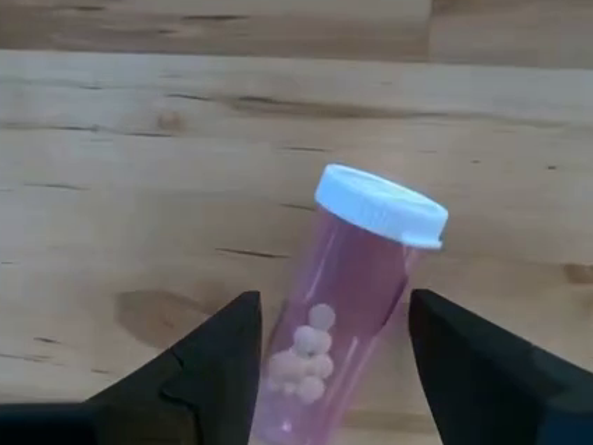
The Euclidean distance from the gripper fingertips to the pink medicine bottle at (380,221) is 3 cm.
